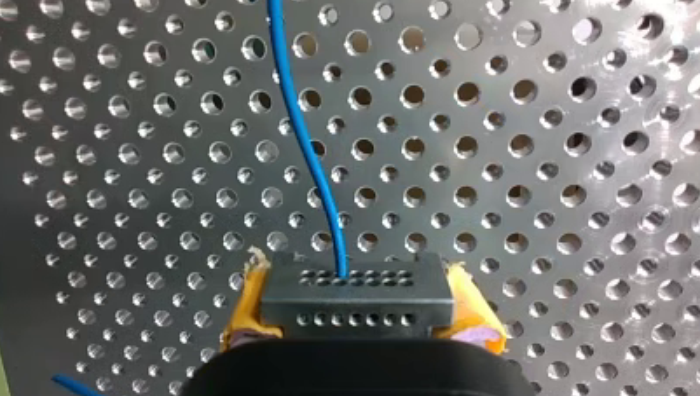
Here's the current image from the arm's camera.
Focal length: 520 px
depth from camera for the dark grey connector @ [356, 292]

11.1 cm

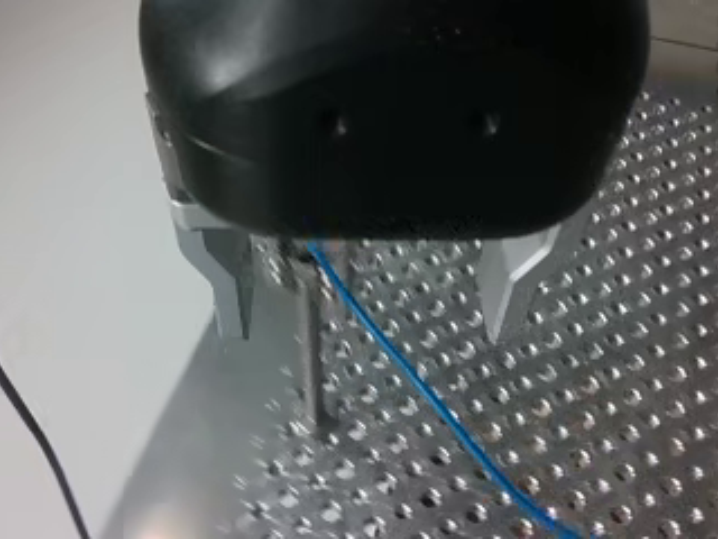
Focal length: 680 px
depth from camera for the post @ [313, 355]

27.3 cm

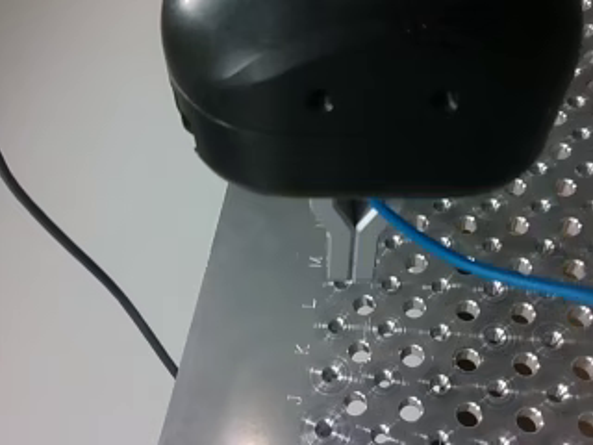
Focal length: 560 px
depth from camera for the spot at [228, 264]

25.0 cm

